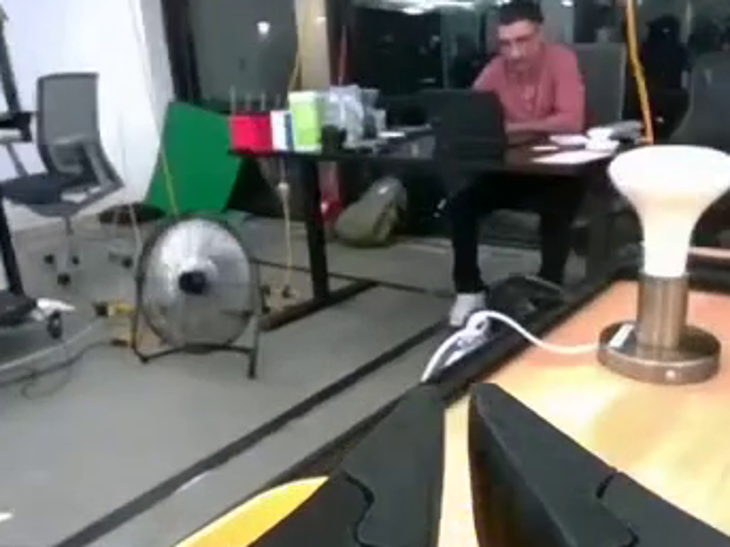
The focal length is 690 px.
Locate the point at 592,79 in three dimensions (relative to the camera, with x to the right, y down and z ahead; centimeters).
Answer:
(93.8, -79.5, 281.0)

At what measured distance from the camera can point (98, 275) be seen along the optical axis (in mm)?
3884

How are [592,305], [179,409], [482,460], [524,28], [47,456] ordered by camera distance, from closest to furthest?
[482,460]
[592,305]
[47,456]
[179,409]
[524,28]

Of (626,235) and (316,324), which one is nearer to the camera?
(626,235)

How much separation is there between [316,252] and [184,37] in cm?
237.4

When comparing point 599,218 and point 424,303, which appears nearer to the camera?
point 599,218

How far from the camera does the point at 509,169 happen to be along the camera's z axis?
215.9cm

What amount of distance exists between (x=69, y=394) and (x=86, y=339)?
553 mm

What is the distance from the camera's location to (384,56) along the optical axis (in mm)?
3981

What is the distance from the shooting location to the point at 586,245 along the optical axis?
258.6cm

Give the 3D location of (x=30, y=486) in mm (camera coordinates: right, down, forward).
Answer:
(-940, 601, 1957)

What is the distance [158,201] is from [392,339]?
262.9 cm

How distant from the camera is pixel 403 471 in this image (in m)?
0.073

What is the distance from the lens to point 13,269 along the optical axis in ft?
10.508

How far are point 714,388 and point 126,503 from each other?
1694 mm

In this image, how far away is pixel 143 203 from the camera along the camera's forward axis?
4.865 metres

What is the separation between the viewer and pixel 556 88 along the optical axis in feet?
8.632

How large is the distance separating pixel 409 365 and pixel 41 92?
2201mm

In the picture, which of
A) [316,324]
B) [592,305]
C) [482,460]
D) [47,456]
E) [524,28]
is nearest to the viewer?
[482,460]

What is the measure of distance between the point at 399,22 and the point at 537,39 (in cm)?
148.7

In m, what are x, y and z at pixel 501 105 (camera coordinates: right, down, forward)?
(0.499, -0.612, 2.514)

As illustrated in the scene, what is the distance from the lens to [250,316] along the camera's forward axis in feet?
8.814

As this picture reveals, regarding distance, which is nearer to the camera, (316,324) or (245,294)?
(245,294)
